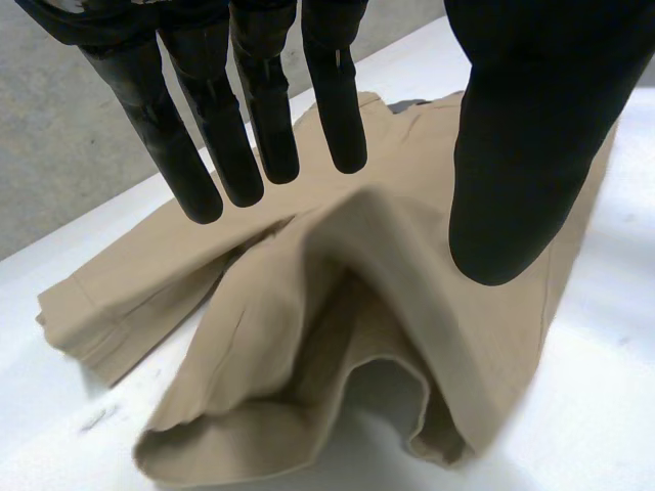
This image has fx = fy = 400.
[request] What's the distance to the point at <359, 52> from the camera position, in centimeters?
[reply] 90.9 cm
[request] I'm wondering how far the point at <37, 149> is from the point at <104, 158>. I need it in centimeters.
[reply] 10.0 cm
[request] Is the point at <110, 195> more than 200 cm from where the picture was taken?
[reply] No
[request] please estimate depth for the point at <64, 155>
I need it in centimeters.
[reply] 68.8 cm
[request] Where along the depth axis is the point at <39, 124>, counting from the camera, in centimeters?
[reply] 65.6 cm
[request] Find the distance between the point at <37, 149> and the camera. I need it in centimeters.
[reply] 66.5 cm
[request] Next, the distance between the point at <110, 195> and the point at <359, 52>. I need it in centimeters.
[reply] 61.4 cm
